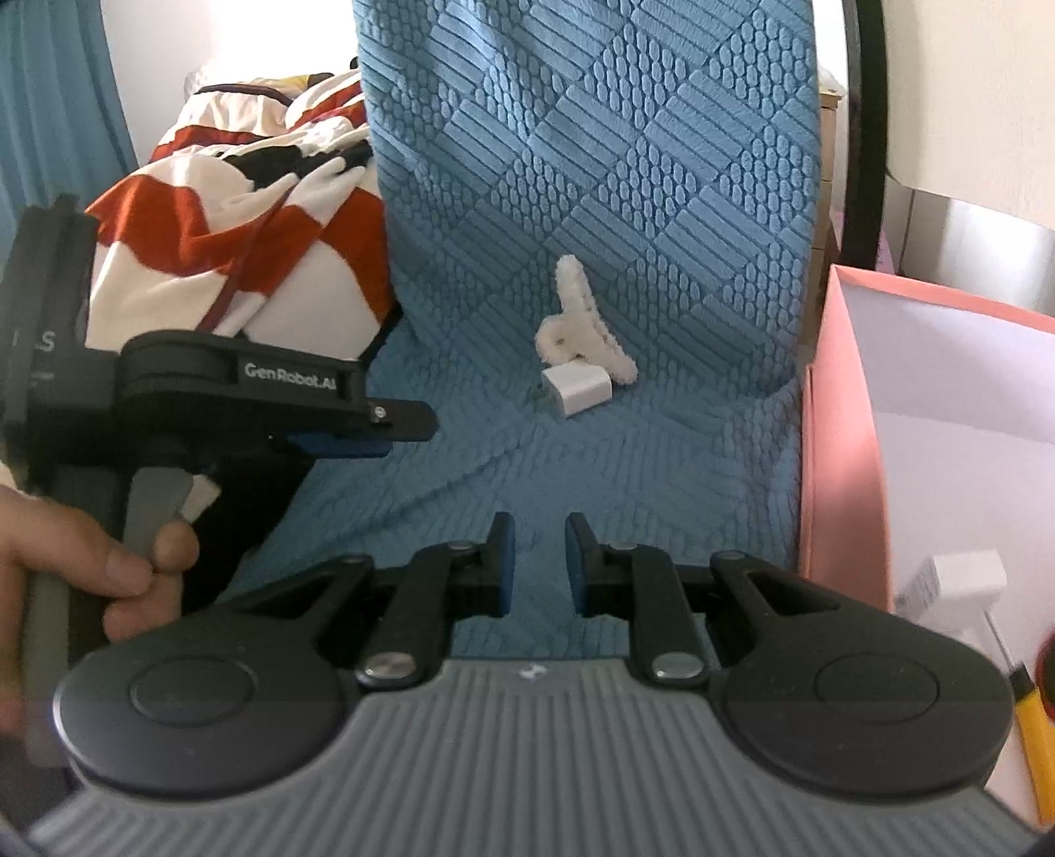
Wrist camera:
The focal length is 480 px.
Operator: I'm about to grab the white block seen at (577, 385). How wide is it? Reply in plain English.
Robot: That'd be about 47 millimeters.
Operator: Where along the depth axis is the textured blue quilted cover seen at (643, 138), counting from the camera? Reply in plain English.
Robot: Estimated at 299 millimeters.
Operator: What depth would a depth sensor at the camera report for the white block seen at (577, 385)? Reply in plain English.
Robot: 372 millimeters.
